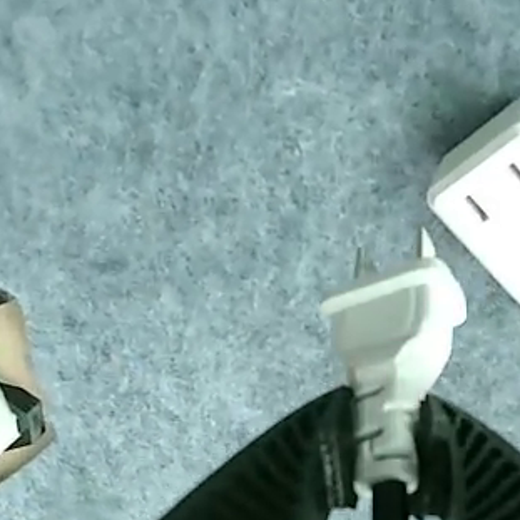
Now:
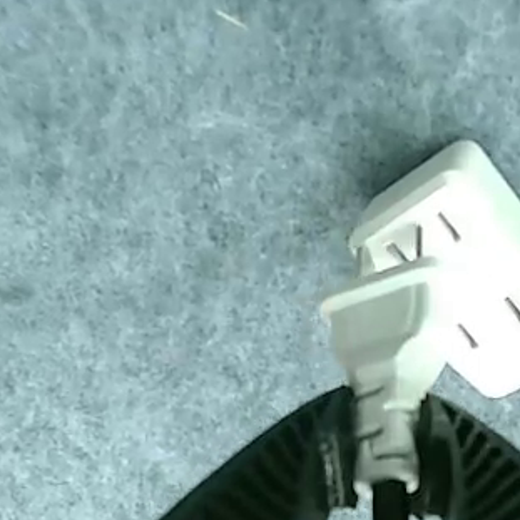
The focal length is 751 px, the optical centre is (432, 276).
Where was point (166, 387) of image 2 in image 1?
[251, 348]
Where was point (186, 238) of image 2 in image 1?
[269, 203]
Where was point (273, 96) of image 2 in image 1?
[349, 62]
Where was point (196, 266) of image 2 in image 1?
[279, 230]
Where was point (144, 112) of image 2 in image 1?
[229, 86]
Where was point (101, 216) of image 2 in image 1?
[190, 187]
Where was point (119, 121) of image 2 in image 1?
[206, 95]
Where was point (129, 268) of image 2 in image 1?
[217, 235]
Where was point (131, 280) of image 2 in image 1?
[218, 246]
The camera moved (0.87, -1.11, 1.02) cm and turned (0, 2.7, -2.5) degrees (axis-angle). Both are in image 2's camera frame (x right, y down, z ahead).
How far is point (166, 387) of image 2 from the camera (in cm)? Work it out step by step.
In image 1: (251, 348)
Lens distortion: small
With the camera's turn undone = (251, 348) rotated by (0, -2.7, 2.5) degrees = (210, 340)
Shift in y = 340 - 387 = -47 px
Pixels from centre = 340 - 276 = 64 px
Depth = (focal length × move down - pixels from centre × move ahead) / shift = (751 × (-1.11) - 64 × 1.02) / (-47) = (-833.61 - 65.28) / (-47) = -898.89 / (-47) = 19.1 cm
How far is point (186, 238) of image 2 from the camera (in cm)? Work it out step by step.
In image 1: (269, 203)
Lens distortion: small
With the camera's turn undone = (269, 203) rotated by (0, -2.7, 2.5) degrees = (235, 194)
Shift in x = 235 - 186 = 49 px
Pixels from centre = 235 - 432 = -197 px
Depth = (focal length × move right - pixels from centre × move ahead) / shift = (751 × 0.87 - (-197) × 1.02) / 49 = (653.37 - (-200.94)) / 49 = 854.31 / 49 = 17.4 cm
